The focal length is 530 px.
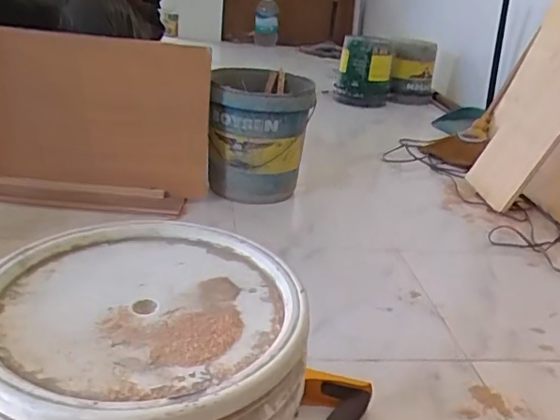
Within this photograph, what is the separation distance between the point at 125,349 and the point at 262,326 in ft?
0.392

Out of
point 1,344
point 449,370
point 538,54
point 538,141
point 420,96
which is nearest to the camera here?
point 1,344

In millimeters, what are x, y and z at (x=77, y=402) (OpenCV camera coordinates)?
(-139, 132, 364)

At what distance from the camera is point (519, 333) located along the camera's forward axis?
103.9cm

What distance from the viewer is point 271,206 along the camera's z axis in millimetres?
1445

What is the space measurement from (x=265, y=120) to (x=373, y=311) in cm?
55.8

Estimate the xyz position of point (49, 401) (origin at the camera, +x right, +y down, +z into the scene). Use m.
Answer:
(-0.156, 0.130, 0.359)

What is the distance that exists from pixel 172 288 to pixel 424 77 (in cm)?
241.3

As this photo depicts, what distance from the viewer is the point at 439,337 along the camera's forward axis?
102.1cm

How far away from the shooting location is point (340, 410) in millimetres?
773

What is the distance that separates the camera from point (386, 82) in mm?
2548

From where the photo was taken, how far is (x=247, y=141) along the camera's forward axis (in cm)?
135.5

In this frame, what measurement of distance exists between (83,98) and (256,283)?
94.1 centimetres

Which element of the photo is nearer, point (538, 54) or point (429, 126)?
point (538, 54)

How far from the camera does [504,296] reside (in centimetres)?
115.9

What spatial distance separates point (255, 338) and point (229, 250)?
6.00 inches

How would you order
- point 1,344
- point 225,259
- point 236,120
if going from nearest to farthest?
1. point 1,344
2. point 225,259
3. point 236,120

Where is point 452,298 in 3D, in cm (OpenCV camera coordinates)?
(36.3, 18.7, 111.6)

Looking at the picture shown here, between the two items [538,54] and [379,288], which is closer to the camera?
[379,288]

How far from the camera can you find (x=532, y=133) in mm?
1554

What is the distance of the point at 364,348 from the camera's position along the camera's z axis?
955mm

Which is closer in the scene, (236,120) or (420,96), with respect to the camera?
(236,120)

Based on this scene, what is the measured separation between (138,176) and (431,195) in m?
0.910
